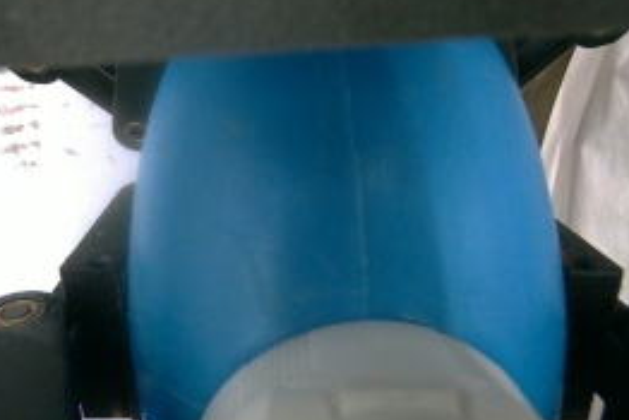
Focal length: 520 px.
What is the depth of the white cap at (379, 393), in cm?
5.7
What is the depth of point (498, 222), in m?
0.07
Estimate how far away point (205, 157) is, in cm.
7.0
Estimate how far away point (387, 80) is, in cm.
6.7
